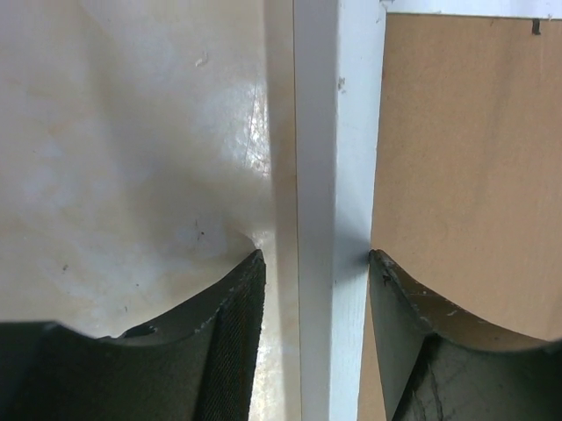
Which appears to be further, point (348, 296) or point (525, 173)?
point (525, 173)

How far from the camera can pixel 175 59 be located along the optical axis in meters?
0.113

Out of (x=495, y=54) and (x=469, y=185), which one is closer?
(x=495, y=54)

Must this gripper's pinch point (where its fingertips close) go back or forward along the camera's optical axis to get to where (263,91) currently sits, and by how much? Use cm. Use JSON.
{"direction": "back", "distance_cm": 2.0}

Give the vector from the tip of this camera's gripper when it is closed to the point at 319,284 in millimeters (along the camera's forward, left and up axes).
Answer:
(5, -1, -11)

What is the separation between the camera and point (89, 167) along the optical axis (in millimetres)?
114

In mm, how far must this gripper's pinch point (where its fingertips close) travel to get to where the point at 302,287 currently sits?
24

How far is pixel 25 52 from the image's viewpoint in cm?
9.8

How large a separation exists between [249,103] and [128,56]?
0.124 ft

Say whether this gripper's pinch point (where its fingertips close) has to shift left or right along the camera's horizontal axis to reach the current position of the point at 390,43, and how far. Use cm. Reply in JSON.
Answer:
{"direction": "right", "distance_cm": 2.4}

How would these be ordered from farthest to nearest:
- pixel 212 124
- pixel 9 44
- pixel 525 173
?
pixel 525 173, pixel 212 124, pixel 9 44

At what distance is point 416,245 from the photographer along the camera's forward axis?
180mm

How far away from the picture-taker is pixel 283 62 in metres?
0.128

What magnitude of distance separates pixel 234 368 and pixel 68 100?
0.082 m

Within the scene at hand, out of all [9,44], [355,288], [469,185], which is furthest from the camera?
[469,185]

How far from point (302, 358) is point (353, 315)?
4.5 centimetres

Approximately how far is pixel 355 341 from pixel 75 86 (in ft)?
0.453

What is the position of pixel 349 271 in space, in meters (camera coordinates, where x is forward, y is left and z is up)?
(0.145, -0.027, -0.024)

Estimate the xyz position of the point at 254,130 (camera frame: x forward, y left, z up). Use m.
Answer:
(0.132, 0.009, 0.028)

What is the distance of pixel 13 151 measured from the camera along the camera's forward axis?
0.342 feet

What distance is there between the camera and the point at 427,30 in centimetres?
13.6

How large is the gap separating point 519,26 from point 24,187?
19.6 centimetres

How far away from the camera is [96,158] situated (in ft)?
0.372

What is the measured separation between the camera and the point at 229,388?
86 mm

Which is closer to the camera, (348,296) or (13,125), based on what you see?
(13,125)

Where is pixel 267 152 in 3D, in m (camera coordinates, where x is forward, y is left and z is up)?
(0.138, 0.005, 0.021)
